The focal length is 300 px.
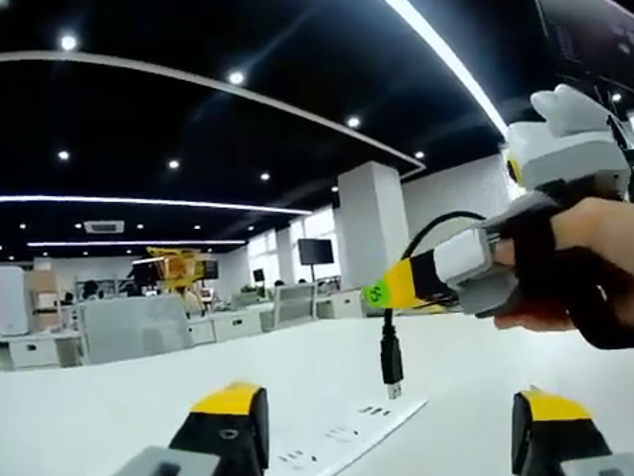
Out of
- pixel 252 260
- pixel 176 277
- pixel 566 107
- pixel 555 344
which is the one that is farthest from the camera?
pixel 252 260

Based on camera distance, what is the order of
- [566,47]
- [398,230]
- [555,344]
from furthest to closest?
[398,230] > [566,47] > [555,344]

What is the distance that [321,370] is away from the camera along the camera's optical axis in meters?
0.395

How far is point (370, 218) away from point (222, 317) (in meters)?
2.784

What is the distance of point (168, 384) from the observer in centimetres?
38.6

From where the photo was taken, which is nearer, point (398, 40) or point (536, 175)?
point (536, 175)

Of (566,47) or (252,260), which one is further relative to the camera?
(252,260)

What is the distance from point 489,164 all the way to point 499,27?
2948mm

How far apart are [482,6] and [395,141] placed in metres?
2.606

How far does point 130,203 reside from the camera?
4.724 meters

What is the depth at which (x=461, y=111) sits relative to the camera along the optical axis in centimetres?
344.9

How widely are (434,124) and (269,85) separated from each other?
7.651 feet

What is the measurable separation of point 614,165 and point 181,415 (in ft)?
1.393

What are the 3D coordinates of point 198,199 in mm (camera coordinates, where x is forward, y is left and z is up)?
(5338, 2269, 717)

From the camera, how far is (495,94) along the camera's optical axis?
2.894 m

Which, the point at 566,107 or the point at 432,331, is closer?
the point at 566,107

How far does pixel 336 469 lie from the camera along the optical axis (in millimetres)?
152

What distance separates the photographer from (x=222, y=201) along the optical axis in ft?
18.329

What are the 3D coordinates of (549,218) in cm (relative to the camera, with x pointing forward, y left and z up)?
(11.9, -11.6, 1.1)

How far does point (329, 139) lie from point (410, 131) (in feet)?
3.809

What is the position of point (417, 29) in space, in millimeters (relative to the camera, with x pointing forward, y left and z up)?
(1736, -638, 1561)

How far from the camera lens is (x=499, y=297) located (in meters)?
0.145

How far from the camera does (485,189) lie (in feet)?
14.658
